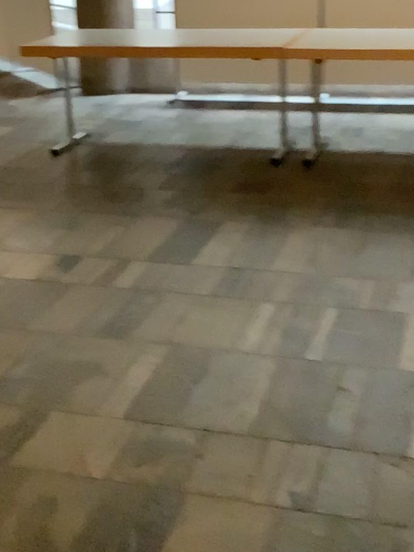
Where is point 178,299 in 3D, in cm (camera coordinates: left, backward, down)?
(12, -376, 9)

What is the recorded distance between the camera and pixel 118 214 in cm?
477

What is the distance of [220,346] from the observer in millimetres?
3353

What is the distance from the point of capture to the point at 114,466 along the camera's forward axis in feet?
8.75

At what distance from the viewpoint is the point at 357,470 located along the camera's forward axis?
8.53ft

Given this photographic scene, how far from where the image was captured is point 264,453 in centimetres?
269

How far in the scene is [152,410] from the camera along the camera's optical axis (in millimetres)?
2946

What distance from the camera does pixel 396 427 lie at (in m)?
2.79

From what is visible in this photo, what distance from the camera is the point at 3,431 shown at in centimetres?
285

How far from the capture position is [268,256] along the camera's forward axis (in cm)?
415
